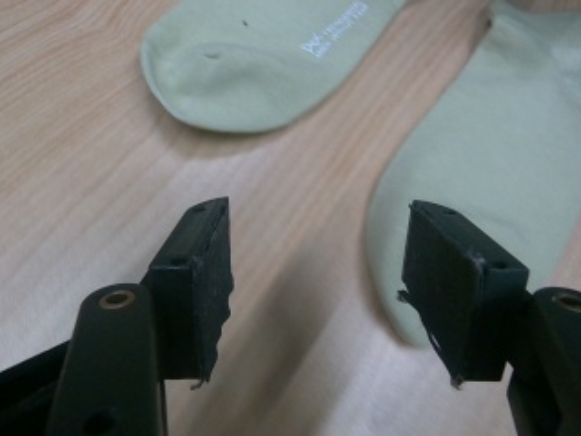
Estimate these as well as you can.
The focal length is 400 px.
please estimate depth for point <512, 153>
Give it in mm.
That's 172 mm.
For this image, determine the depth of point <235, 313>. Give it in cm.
Maybe 13.5 cm.
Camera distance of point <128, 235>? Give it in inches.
It's 5.5 in away.
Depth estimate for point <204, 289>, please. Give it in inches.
Point <204, 289> sits about 3.0 in away.
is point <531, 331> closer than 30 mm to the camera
nope
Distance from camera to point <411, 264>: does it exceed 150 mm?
nope
